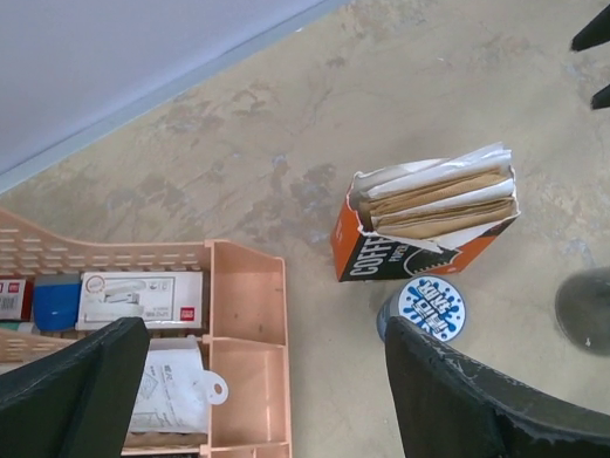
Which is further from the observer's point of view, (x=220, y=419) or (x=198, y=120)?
(x=198, y=120)

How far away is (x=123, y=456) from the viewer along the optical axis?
0.367m

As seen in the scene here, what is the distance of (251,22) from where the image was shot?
0.581 metres

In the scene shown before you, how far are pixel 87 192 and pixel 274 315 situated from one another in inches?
9.60

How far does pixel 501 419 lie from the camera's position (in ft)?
0.230

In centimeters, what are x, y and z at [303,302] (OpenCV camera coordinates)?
(-0.2, 7.5, 45.8)

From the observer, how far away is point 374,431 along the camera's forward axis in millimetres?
416

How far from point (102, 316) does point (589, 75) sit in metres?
0.653

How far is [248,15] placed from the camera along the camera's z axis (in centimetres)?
57.2

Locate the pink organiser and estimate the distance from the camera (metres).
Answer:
[246, 306], 0.449 metres

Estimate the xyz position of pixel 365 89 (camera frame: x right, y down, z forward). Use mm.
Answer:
(74, -170, 570)

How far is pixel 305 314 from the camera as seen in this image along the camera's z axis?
45.4cm

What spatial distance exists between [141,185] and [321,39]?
0.979ft

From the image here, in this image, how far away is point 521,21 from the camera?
640 mm

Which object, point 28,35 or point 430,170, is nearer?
point 430,170

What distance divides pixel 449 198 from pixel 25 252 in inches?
14.00

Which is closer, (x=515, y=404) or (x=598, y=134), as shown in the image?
(x=515, y=404)

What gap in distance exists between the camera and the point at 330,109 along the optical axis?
555 mm
